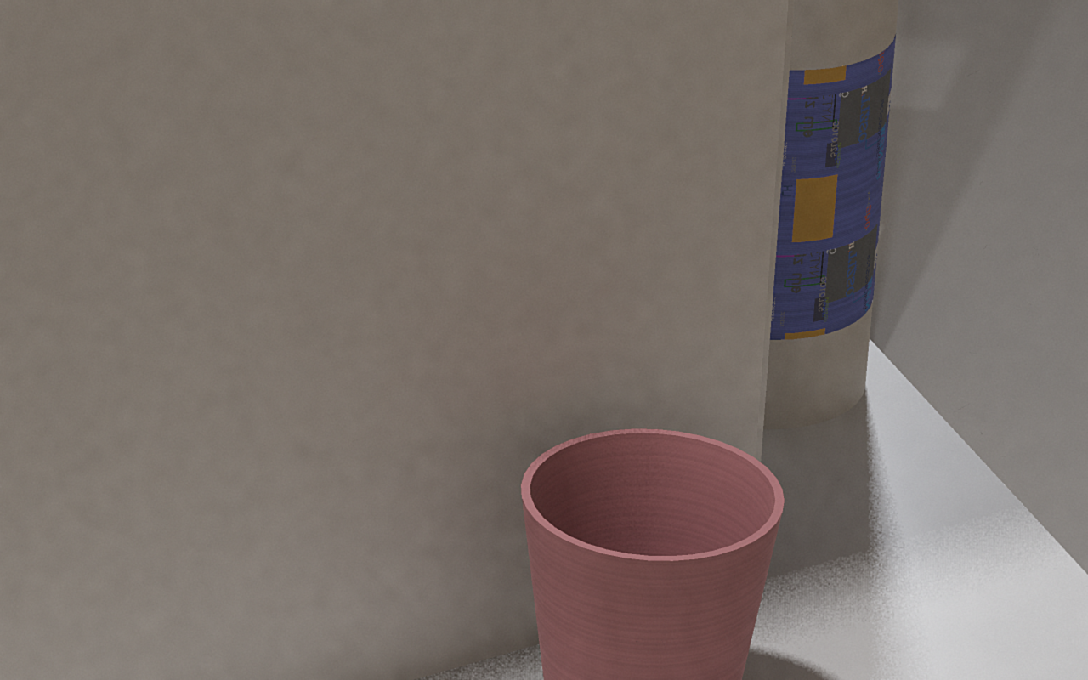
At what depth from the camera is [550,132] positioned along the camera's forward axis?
1.346m

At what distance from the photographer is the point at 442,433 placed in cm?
137.7

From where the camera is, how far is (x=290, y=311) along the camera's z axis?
4.334 feet

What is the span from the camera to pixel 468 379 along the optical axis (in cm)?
137.3

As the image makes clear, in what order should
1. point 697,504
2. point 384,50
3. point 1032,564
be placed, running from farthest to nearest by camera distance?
1. point 1032,564
2. point 697,504
3. point 384,50

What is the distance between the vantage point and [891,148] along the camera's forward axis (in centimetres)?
403.4

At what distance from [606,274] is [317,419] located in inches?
4.55

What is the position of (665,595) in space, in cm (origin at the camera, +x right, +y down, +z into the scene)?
(4.0, 8.4, 132.1)

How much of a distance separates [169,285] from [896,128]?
2832 mm

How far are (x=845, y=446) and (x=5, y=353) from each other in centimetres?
42.5

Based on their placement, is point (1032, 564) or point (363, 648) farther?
point (1032, 564)

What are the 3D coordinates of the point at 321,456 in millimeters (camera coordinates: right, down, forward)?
(-75, 39, 1354)

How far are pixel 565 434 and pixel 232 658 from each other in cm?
14.1

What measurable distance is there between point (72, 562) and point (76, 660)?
38 mm

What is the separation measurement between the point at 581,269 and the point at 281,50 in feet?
0.512

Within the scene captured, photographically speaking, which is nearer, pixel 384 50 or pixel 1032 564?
pixel 384 50

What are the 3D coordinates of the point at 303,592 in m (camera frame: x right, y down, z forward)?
(-0.082, 0.086, 1.375)

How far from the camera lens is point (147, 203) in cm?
127.4

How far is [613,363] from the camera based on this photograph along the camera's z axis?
4.607 ft

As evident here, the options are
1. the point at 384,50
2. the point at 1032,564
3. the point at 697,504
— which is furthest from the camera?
the point at 1032,564

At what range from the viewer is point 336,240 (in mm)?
1318

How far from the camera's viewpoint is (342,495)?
4.482 ft
